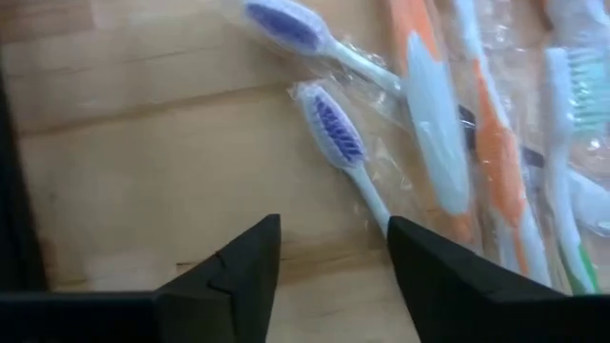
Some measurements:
Q: Please report the distance between the lens and pixel (x=34, y=259). Report lengths in inches.
A: Pixel (x=34, y=259) has a depth from the camera of 4.2 inches.
Q: Depth estimate for pixel (x=477, y=129), please. Report lengths in inches.
A: Measured from the camera, pixel (x=477, y=129) is 4.5 inches away.
Q: Quick one: depth of pixel (x=371, y=150)? Report lengths in inches.
A: Judging by eye, pixel (x=371, y=150) is 4.4 inches from the camera.
Q: How far away does pixel (x=251, y=198) sit from the point where this was shot? Report lengths in inches.
A: The scene depth at pixel (x=251, y=198) is 4.5 inches.
Q: What depth would a depth sensor at the camera report for pixel (x=193, y=247)? Report lengths in inches.
A: The distance between the lens and pixel (x=193, y=247) is 4.4 inches.
